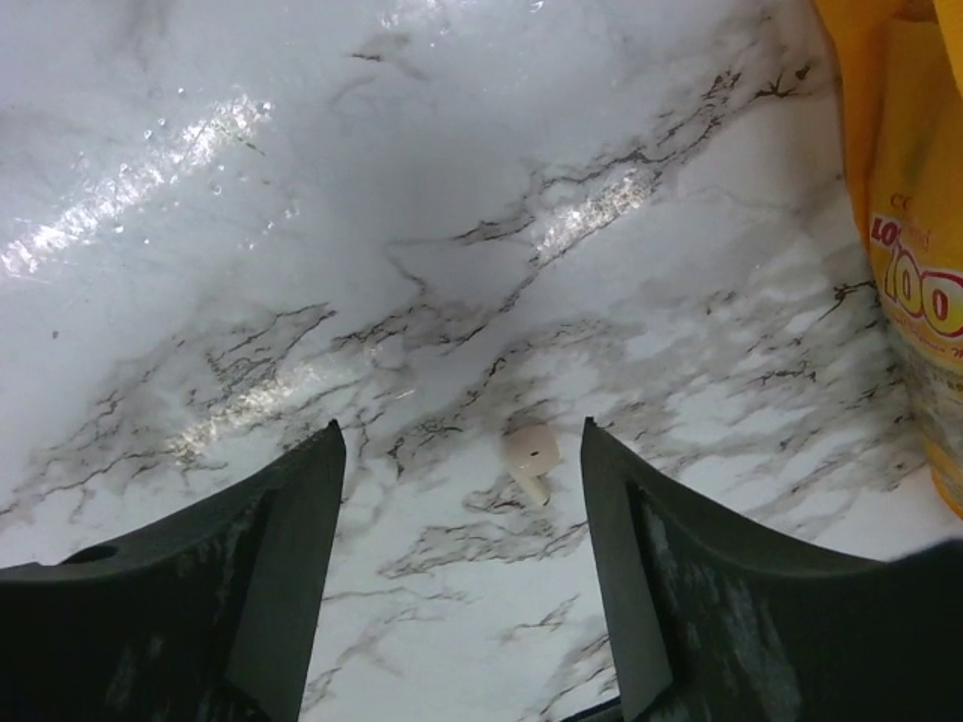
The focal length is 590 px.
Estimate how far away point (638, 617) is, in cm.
9.6
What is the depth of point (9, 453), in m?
0.173
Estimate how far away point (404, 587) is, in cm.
21.2
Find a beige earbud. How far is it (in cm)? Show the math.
Location: (533, 455)
Opposite edges: (507, 465), (555, 465)
Apparent span = 555 - 507 = 48 px
Actual span ≈ 1.6 cm
Depth = focal length · actual span / apparent span = 590 · 1.6 / 48 = 19.7 cm
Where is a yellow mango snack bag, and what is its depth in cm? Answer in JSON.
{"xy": [897, 45], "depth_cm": 13.2}
